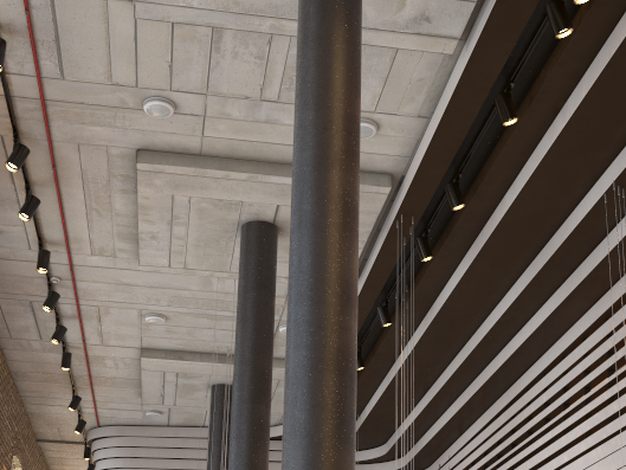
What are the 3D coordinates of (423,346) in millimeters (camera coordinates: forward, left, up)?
(12886, -1365, -1376)

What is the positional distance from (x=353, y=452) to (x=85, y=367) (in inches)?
419

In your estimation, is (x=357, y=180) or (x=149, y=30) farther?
(x=149, y=30)

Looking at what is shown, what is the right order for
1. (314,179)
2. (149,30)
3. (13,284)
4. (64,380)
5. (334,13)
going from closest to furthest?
(314,179)
(334,13)
(149,30)
(13,284)
(64,380)

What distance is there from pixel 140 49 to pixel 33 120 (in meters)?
1.49

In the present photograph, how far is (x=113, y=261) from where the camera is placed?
38.6 feet

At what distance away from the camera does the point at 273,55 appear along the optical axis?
27.1ft

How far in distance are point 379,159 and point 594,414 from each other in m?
3.31

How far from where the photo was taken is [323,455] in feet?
16.5

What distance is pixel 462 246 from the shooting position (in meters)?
10.8

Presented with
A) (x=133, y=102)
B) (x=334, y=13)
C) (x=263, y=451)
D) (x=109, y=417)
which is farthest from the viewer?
(x=109, y=417)

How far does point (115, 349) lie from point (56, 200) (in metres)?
4.37

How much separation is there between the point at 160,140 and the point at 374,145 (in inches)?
74.4

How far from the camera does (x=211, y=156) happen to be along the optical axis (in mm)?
9650

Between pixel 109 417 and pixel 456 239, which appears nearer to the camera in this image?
pixel 456 239

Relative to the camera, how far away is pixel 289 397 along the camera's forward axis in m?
5.24

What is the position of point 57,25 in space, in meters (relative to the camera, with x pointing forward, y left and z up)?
(8.02, 1.89, 1.53)

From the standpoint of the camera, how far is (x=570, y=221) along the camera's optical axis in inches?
378

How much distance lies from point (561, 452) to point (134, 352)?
20.5 feet

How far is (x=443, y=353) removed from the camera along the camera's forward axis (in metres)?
13.1

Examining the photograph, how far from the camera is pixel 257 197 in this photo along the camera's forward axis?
10035mm

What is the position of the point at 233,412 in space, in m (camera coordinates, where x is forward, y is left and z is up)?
(9.68, 0.75, -1.66)

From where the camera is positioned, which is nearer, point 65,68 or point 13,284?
point 65,68
